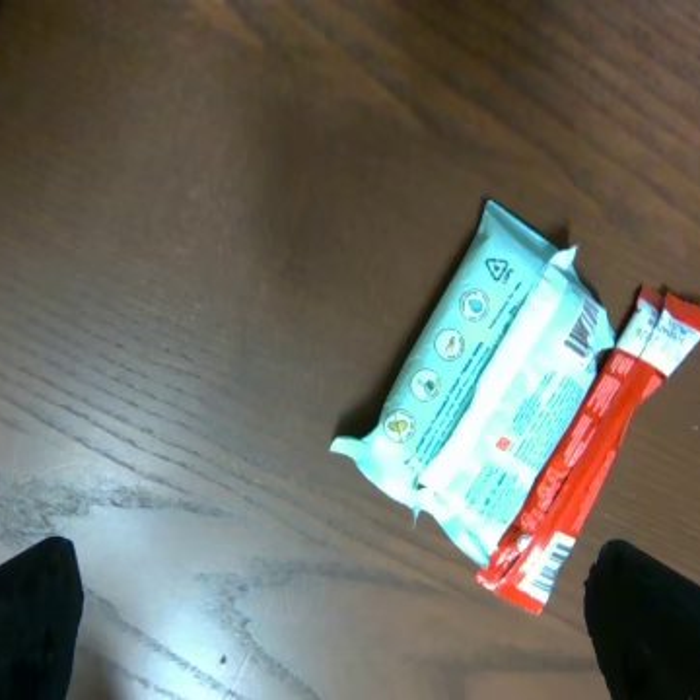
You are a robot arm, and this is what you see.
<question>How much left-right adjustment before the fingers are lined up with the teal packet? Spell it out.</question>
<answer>right by three inches</answer>
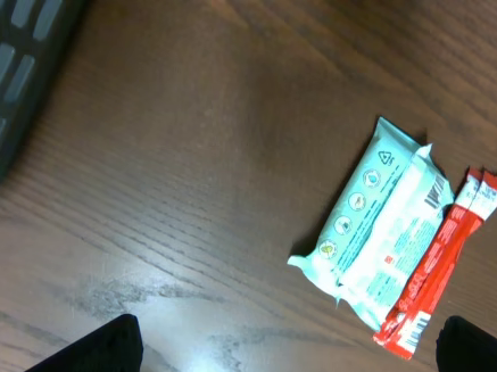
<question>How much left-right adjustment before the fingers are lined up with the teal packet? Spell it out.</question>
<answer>right by three inches</answer>
